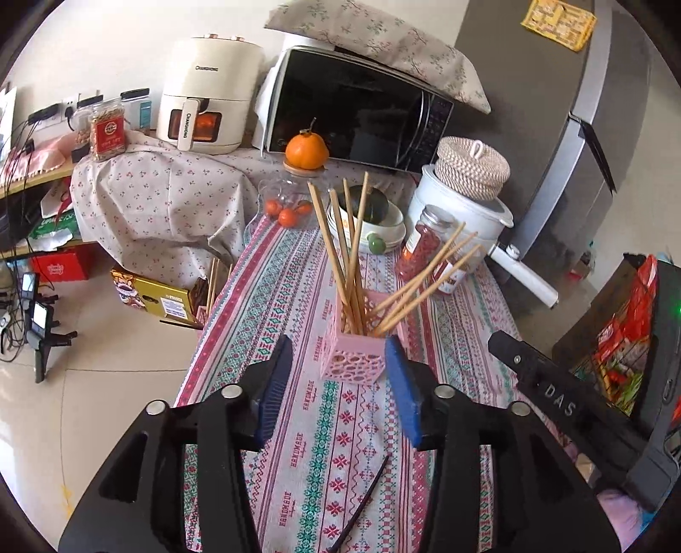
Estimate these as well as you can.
Q1. Along the viewing direction, how far away is the pink lattice holder at (347, 362)?
(a) 0.533 meters (b) 0.966 meters (c) 0.294 meters (d) 1.751 meters
A1. c

Q2. Along the viewing direction, how far away is the thin dark stick at (362, 502)?
(a) 0.203 meters (b) 0.344 meters
A2. a

Q3. Along the viewing direction, how far away is the microwave at (358, 111)?
(a) 0.310 meters (b) 0.529 meters (c) 0.182 meters (d) 0.903 meters
A3. b

Q4. Along the viewing direction, how far away is the woven lid at (471, 170)?
(a) 0.193 meters (b) 0.089 meters (c) 0.418 meters
A4. c

Q5. Along the viewing direction, how far away is point (217, 336)?
(a) 0.318 meters (b) 0.166 meters (c) 0.087 meters
A5. a

Q6. Along the viewing direction, how far away is the striped tablecloth at (341, 434)?
(a) 0.269 meters (b) 0.562 meters
A6. a

